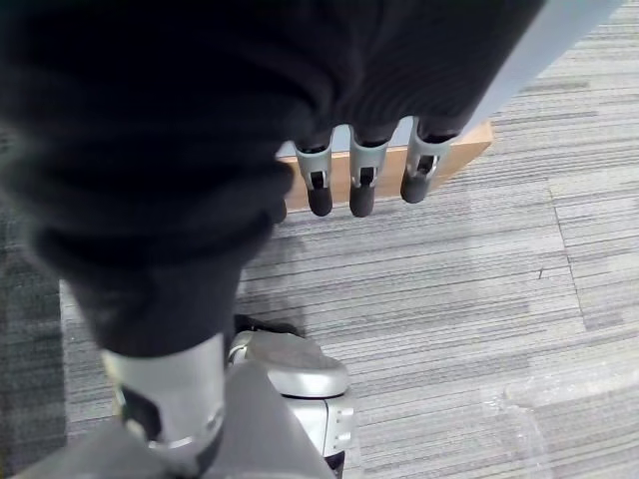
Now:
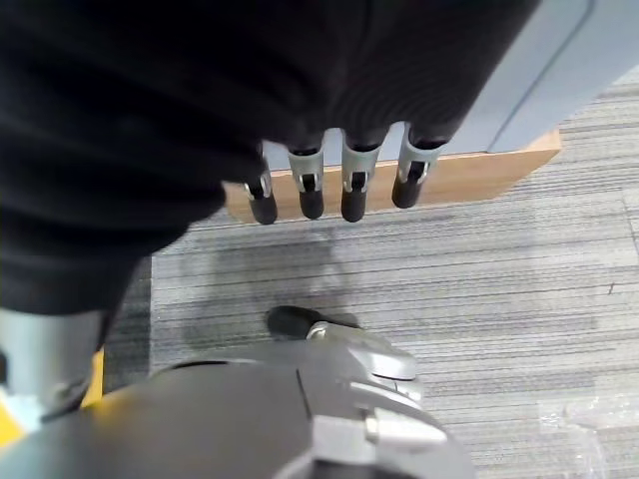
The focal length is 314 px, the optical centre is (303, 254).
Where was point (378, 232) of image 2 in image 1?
[322, 228]
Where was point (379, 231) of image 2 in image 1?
[323, 227]
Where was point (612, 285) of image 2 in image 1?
[541, 271]
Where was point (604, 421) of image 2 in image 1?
[540, 399]
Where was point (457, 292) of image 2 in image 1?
[402, 286]
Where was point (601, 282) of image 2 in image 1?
[531, 268]
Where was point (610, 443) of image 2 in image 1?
[546, 419]
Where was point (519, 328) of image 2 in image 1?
[460, 317]
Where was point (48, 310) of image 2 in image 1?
on the gripper
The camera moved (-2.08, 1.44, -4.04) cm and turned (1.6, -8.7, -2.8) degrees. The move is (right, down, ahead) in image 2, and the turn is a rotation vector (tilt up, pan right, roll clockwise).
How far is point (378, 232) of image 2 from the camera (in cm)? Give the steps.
In image 1: (322, 228)
Lens distortion: small
With the camera's turn undone = (322, 228) rotated by (-1.6, 8.7, 2.8) degrees = (372, 239)
Disparity in y = 239 − 232 = 7 px, too small to triangulate
Depth by eye ≈ 61.1 cm
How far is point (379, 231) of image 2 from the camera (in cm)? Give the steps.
In image 1: (323, 227)
Lens distortion: small
With the camera's turn undone = (323, 227) rotated by (-1.6, 8.7, 2.8) degrees = (373, 238)
Disparity in y = 238 − 231 = 7 px, too small to triangulate
Depth by eye ≈ 61.2 cm
